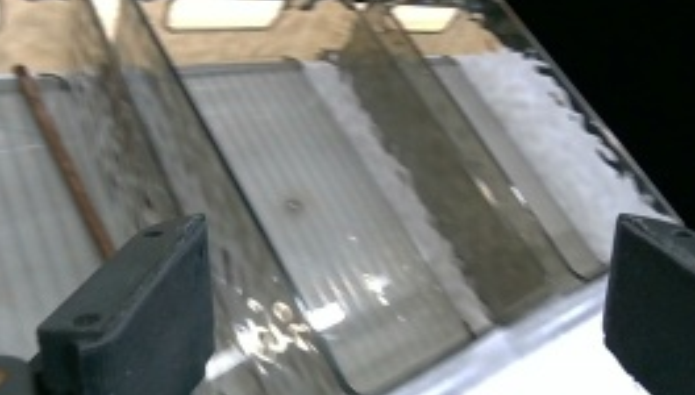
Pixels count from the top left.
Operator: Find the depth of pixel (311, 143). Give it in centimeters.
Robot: 40.9 cm
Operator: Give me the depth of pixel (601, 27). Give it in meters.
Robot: 1.150 m
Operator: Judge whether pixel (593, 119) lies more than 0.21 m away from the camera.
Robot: yes
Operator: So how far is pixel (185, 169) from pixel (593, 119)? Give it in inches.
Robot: 13.2 in
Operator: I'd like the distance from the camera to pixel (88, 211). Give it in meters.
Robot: 0.297 m
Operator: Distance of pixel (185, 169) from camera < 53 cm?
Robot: yes
